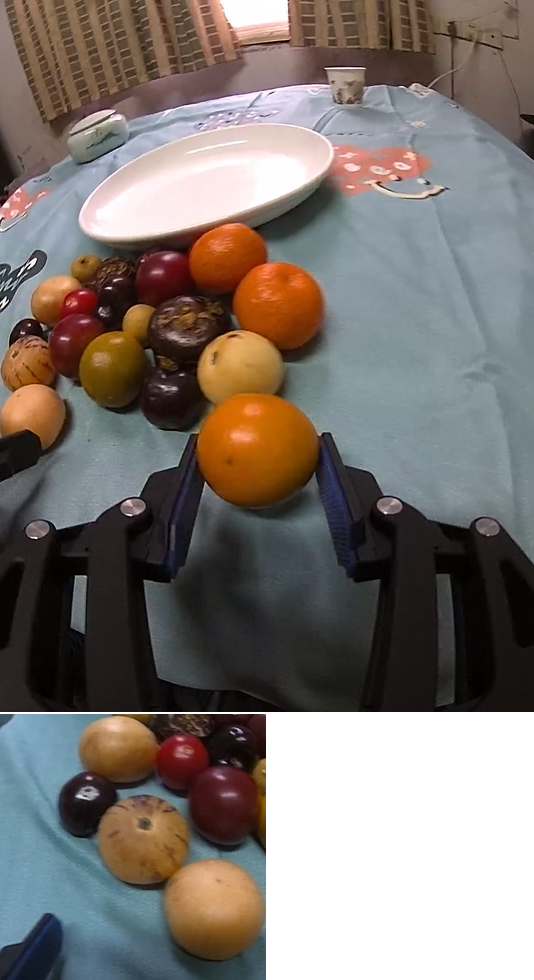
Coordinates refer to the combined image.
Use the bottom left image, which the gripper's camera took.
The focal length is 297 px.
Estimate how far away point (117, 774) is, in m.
0.158
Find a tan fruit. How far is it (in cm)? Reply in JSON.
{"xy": [215, 908], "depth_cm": 11.0}
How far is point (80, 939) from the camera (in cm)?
12.4
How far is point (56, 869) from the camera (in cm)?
14.2
